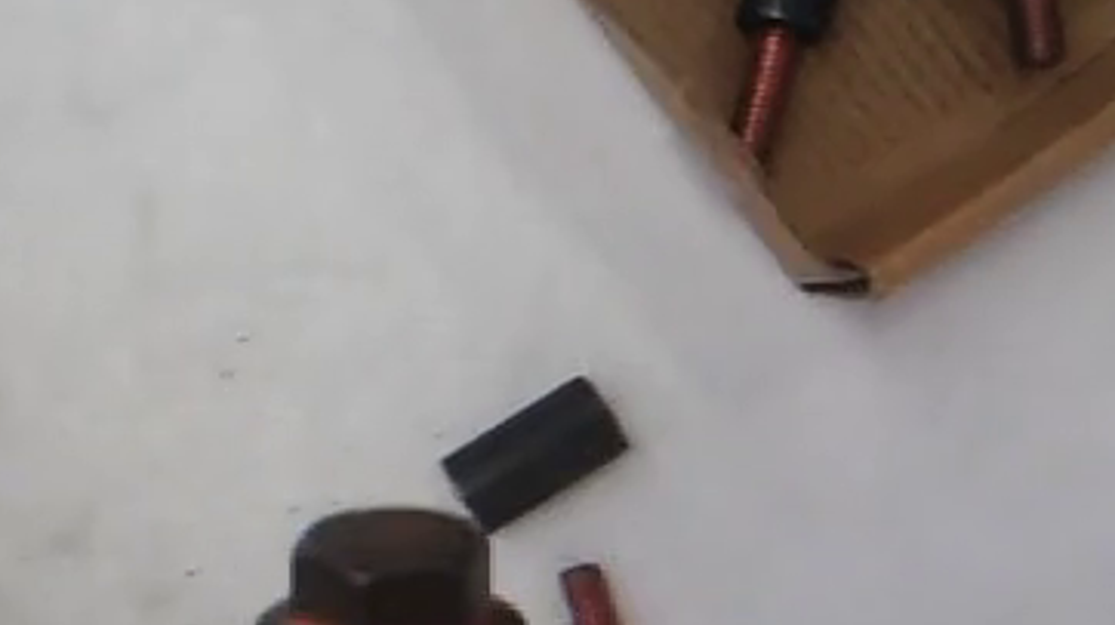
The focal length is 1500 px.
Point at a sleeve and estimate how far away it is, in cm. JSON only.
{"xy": [534, 451], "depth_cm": 29.0}
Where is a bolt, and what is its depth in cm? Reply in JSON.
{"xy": [389, 601], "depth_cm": 10.9}
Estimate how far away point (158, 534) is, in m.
0.307
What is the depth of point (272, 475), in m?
0.306
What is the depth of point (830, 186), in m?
0.300
